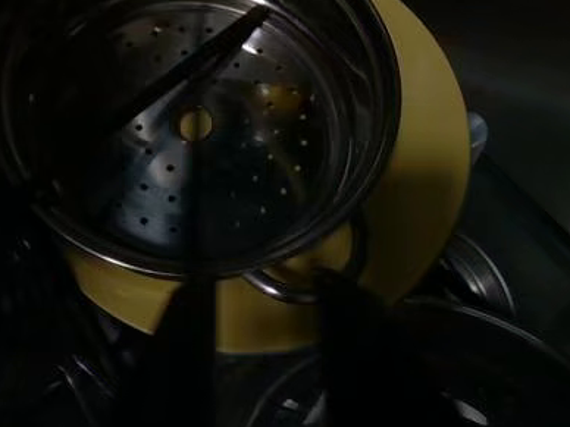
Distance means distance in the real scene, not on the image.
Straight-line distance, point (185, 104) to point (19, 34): nine centimetres.
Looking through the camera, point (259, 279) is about twenty-six centimetres away.
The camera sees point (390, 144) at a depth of twenty-seven centimetres.
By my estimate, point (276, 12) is thirty-two centimetres from the camera.
